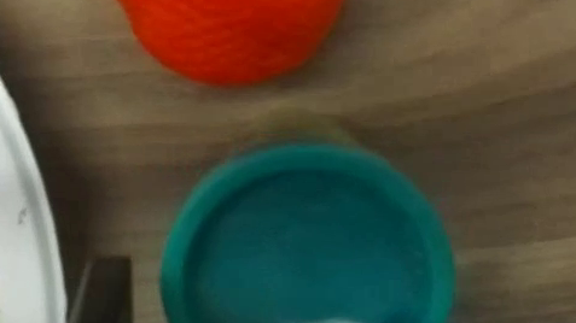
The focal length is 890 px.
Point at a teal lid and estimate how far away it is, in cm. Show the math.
Pixel: (310, 279)
Endpoints: (161, 280), (454, 280)
Size in the image = 454 - 161 = 293 px
Real size: about 5.2 cm
Distance from the camera = focal length * real size / size in the image = 890 * 5.2 / 293 = 15.8 cm
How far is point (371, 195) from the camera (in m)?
0.15
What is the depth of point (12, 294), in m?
0.19
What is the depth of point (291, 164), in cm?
15.0
